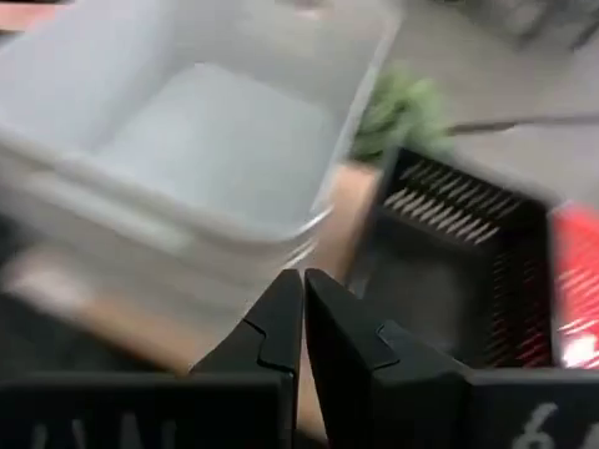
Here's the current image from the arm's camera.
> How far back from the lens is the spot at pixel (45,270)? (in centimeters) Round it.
23 cm
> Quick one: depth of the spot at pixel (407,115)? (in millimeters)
473 mm
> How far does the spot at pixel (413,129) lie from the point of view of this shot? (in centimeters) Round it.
46 cm
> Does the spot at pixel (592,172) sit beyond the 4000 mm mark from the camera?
No
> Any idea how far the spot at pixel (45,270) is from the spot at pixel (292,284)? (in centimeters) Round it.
20 cm
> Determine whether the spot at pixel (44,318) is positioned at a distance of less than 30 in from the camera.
Yes
